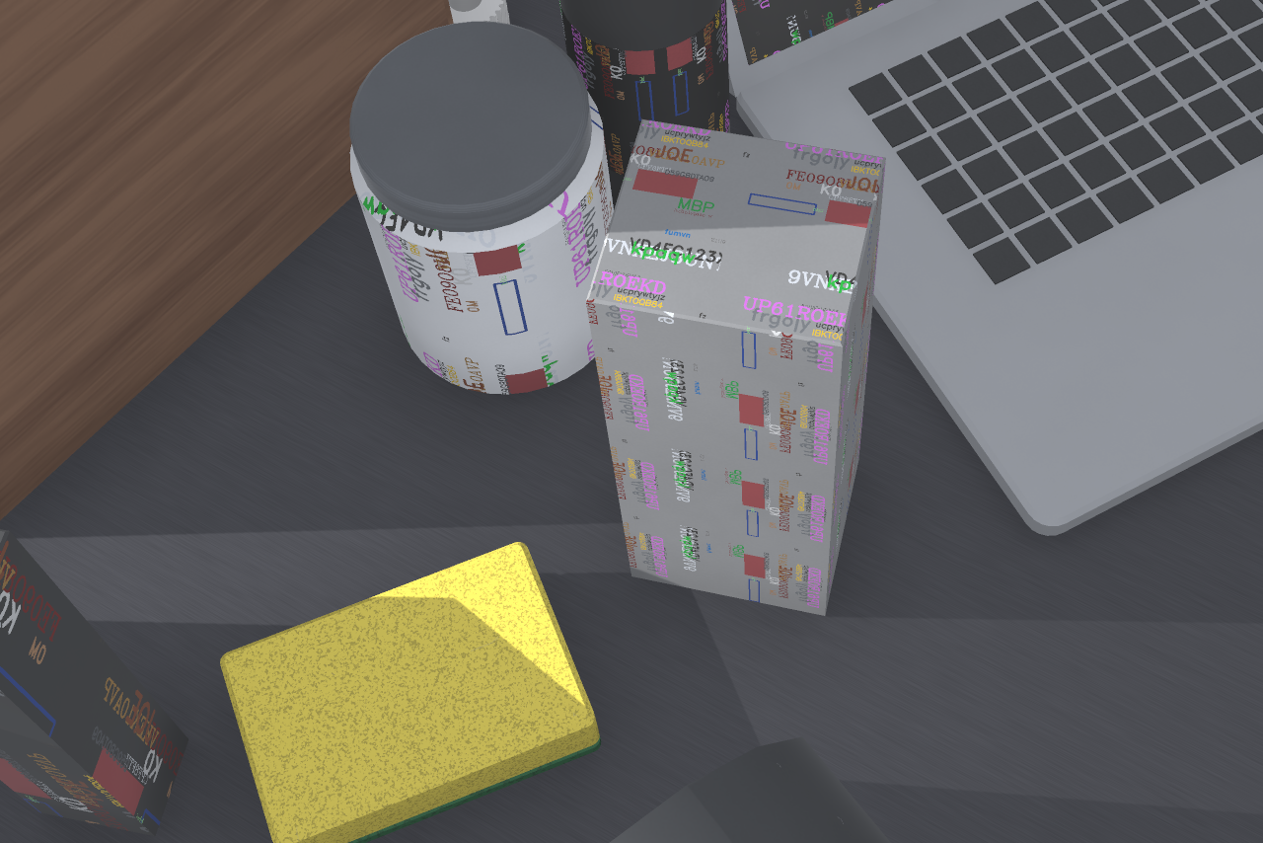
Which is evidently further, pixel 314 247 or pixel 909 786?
pixel 314 247

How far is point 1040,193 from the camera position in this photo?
717 mm

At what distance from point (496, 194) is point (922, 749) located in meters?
0.239

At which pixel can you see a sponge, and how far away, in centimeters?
(409, 702), 61.6 centimeters

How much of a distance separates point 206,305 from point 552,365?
5.68 inches

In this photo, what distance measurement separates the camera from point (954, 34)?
2.495 feet

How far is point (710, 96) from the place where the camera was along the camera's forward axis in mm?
673

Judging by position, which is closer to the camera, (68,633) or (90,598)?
(68,633)

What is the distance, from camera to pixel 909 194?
723 mm

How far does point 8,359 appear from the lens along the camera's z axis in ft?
2.114

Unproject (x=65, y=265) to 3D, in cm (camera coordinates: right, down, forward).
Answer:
(-20.0, -5.5, 63.9)

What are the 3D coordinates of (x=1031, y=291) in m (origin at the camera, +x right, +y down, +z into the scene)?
(0.154, -0.050, 0.697)

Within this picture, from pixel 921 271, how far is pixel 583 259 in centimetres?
14.2

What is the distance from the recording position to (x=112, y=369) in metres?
0.695

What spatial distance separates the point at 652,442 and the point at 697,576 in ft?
0.323

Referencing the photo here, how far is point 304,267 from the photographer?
2.429ft

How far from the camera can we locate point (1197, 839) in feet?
1.982

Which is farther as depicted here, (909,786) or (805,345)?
(909,786)
